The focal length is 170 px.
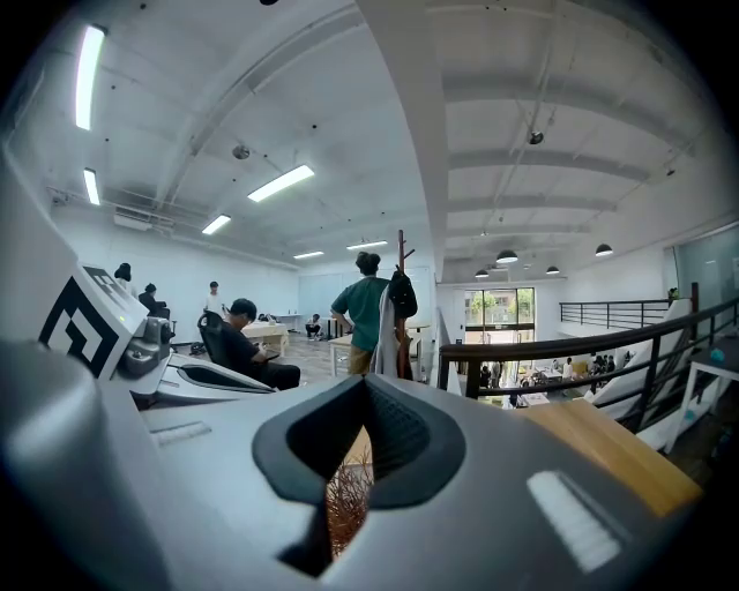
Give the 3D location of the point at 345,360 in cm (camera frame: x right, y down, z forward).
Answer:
(-48.9, 161.4, 380.2)

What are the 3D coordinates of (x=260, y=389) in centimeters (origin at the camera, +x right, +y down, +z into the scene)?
(-10.3, 9.7, 14.0)

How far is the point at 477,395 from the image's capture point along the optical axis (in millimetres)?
749

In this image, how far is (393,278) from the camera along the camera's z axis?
3.634 feet

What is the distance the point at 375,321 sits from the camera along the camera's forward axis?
4.921 ft

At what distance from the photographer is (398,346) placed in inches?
44.97

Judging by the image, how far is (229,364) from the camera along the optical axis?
1.13 metres

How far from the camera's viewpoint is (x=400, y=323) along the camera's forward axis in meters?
1.15

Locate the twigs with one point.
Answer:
(342, 498)

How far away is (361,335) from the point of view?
151.9cm

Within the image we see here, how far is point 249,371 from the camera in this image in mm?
1225
